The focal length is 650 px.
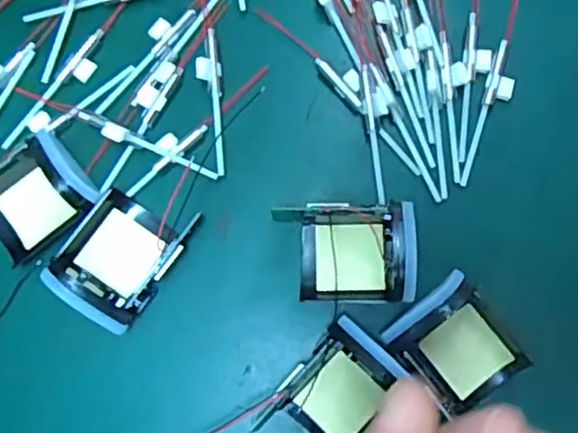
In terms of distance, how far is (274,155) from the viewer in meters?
0.253

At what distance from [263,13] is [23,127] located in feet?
0.344

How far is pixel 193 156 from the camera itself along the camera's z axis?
0.827 ft

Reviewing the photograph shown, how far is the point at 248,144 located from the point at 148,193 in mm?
43

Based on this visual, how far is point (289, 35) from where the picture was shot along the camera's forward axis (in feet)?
0.849

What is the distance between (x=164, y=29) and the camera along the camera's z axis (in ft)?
0.859

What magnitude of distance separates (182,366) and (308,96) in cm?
11.4

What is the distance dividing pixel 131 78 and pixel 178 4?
0.035 meters

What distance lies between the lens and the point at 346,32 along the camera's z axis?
0.257 m

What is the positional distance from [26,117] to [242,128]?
0.279ft

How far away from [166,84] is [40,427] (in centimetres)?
13.8

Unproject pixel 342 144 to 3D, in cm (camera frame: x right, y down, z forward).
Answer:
(2.1, -2.8, 25.0)

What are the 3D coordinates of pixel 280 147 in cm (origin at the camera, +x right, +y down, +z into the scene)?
(-0.3, -2.7, 25.4)

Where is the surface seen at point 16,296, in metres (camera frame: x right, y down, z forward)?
(-0.104, 0.030, 0.254)

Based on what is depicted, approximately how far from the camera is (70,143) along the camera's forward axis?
10.31 inches

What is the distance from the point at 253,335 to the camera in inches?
9.69

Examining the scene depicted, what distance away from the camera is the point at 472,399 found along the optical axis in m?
0.233

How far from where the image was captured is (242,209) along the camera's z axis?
0.251 metres
